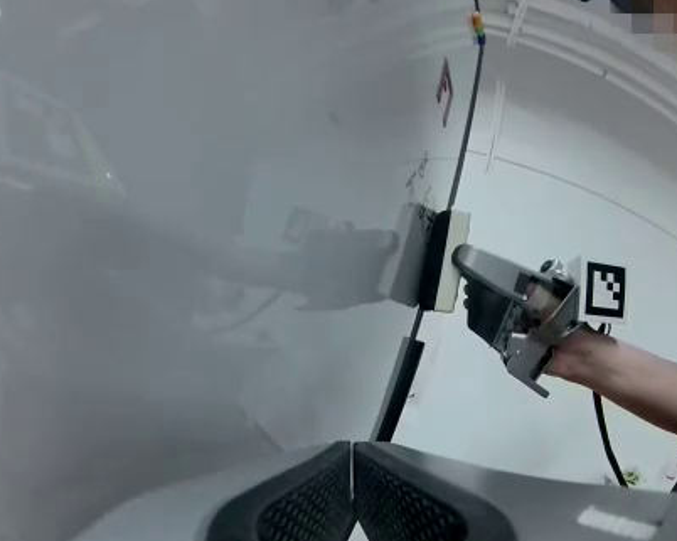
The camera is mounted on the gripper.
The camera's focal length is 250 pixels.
1. Please report the distance between the lens and the point at (x=494, y=132).
[1] 197.1cm [2] 318.2cm [3] 122.1cm
3
2. I'm trying to tell which is farther from the camera, the point at (x=433, y=388) or the point at (x=379, y=460).
[1] the point at (x=433, y=388) [2] the point at (x=379, y=460)
1
3. What's the range from the camera to the point at (x=428, y=304)?
[1] 27.4cm [2] 7.2cm [3] 3.7cm [4] 14.1cm
1
4. What's the depth to the point at (x=356, y=83)?
[1] 22.4cm [2] 11.0cm
2
5. depth of the point at (x=253, y=230)
[1] 8.3cm [2] 4.5cm [3] 2.4cm
1
6. depth from camera for the point at (x=405, y=305)
[1] 5.6cm [2] 26.3cm [3] 12.2cm
2
7. Estimate the distance that separates the point at (x=379, y=460) and the point at (x=253, y=230).
[1] 9.5cm [2] 20.8cm
1
